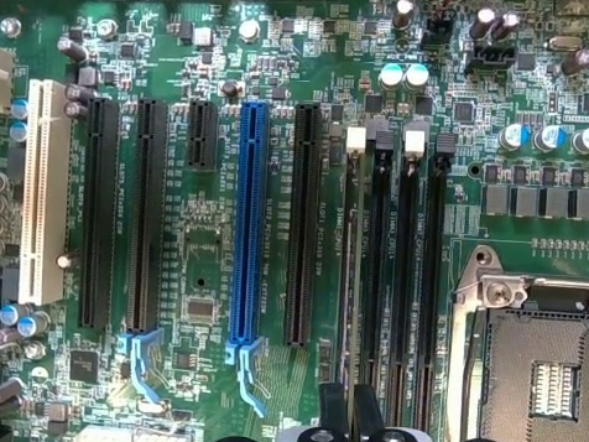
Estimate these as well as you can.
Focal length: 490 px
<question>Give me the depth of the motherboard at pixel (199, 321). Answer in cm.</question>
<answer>Around 19.5 centimeters.</answer>
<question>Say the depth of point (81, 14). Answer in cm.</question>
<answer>Around 19.9 centimeters.</answer>
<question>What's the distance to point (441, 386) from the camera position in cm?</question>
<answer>Around 18.2 centimeters.</answer>
